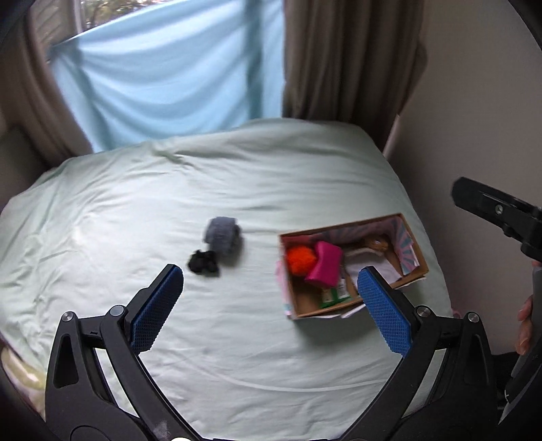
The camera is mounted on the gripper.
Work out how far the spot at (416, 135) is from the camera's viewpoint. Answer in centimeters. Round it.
68

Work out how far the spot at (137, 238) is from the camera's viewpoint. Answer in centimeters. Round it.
52

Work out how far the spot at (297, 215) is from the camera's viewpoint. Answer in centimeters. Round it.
57

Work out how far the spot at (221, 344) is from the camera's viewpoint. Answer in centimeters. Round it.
38

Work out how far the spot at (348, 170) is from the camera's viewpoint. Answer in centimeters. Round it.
66

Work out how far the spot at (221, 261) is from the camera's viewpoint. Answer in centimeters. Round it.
50

